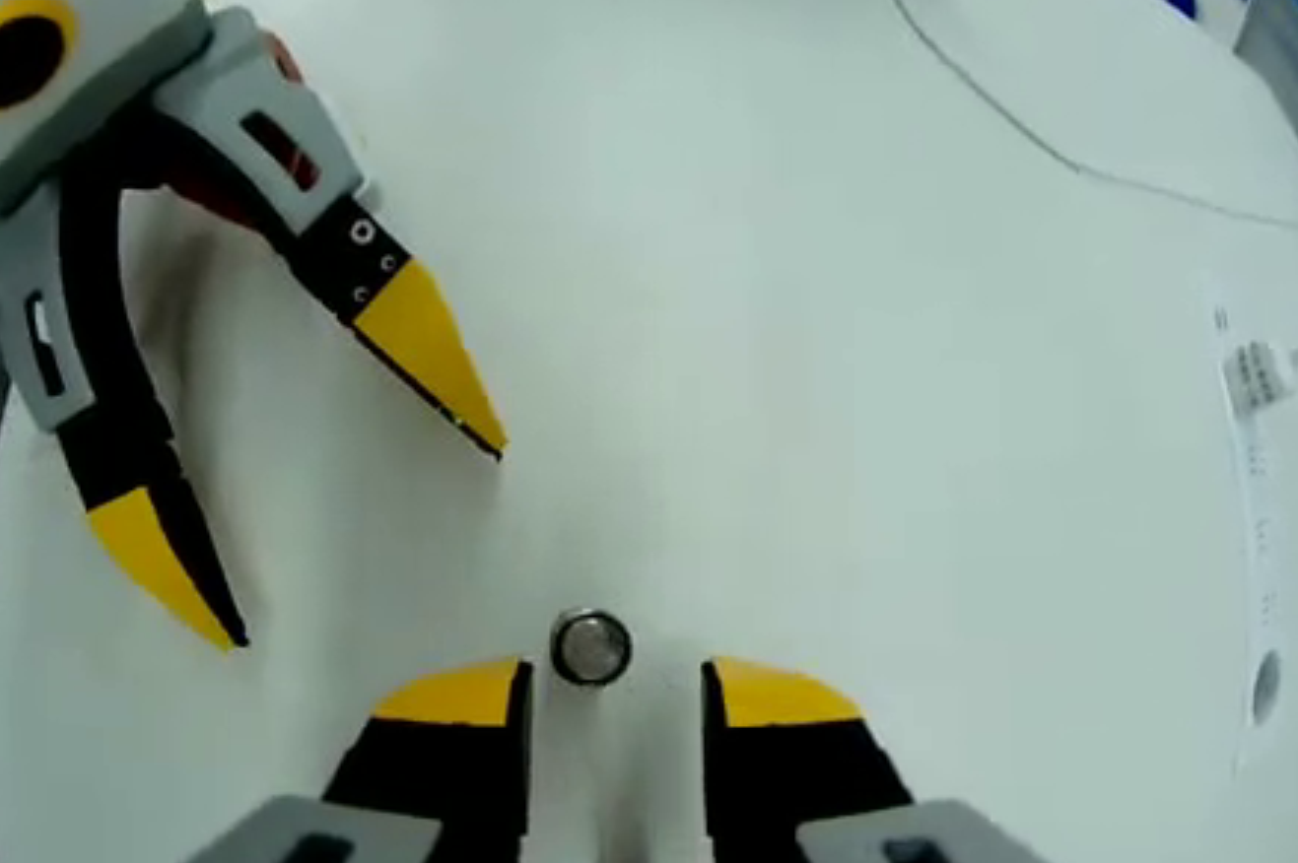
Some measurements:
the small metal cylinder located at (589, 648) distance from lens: 15 cm
